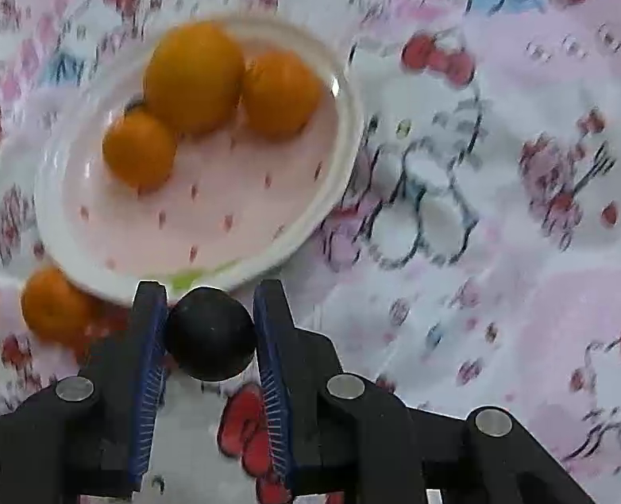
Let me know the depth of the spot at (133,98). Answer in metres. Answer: 0.299
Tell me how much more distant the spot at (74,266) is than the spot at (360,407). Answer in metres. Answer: 0.157
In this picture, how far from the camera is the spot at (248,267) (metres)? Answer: 0.215
